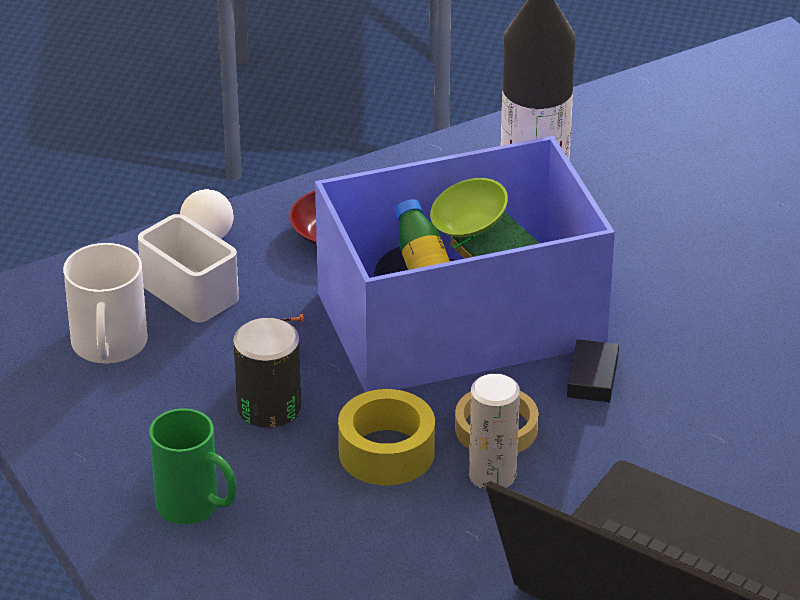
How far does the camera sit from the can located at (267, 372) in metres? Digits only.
2.88
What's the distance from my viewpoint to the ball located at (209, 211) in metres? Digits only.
3.16
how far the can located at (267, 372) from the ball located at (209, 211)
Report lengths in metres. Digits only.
0.35
